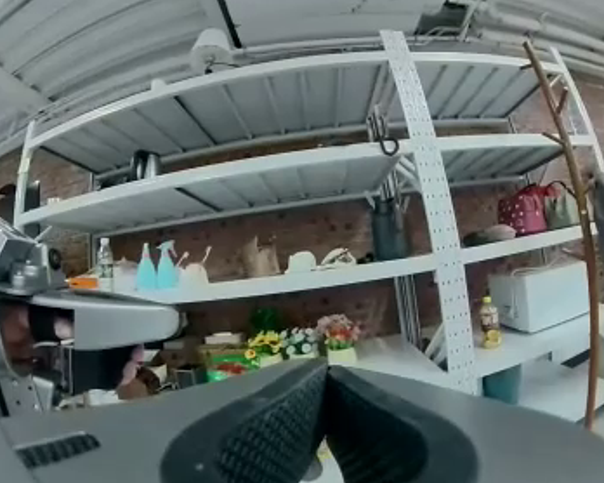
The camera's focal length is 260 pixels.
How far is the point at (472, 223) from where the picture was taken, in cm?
It's roughly 141.7 centimetres from the lens.
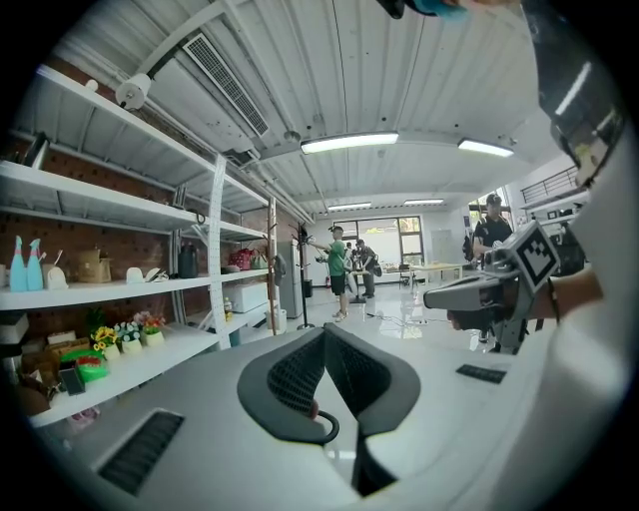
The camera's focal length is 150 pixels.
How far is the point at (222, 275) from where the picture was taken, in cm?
It's roughly 102.5 centimetres from the lens.
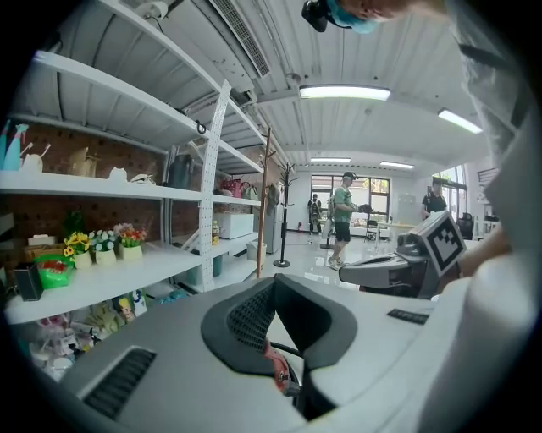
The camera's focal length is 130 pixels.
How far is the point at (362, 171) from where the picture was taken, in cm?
It's roughly 439.3 centimetres from the lens.
